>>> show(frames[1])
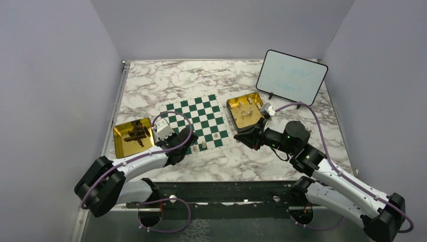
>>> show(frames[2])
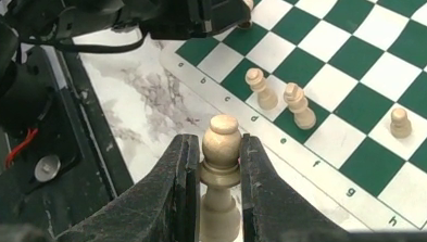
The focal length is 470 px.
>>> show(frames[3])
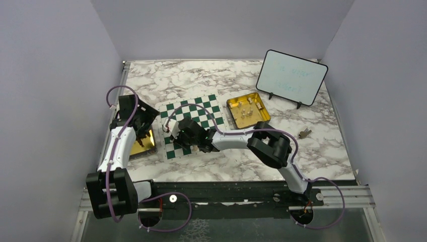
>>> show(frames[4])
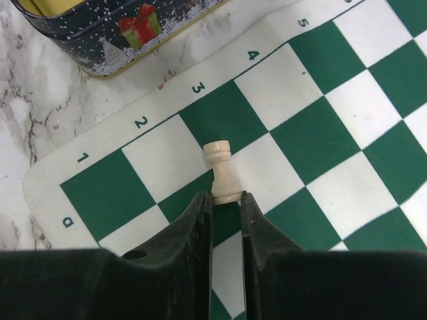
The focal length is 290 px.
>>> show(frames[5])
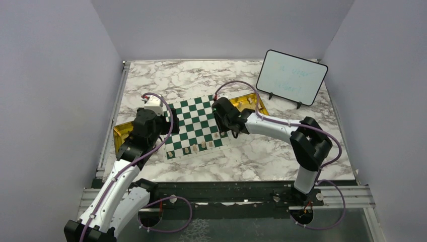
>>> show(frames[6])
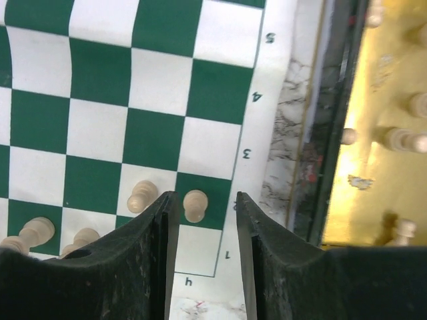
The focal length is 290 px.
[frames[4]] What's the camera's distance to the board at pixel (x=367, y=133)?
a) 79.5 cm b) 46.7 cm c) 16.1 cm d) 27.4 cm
c

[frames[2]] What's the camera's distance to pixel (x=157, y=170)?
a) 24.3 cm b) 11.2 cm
b

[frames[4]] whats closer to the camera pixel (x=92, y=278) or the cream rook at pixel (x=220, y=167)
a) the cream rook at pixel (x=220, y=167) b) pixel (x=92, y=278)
b

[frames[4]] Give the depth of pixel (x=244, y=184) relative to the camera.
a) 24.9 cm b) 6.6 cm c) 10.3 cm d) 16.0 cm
d

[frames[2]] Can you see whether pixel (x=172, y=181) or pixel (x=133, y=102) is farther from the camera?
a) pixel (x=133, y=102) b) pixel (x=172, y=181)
a

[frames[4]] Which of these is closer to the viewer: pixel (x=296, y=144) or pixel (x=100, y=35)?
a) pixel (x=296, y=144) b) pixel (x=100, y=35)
b

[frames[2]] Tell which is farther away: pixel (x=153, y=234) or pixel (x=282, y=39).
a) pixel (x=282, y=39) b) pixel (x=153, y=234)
a

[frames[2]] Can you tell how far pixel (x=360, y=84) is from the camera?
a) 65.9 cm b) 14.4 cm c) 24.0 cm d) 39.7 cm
d

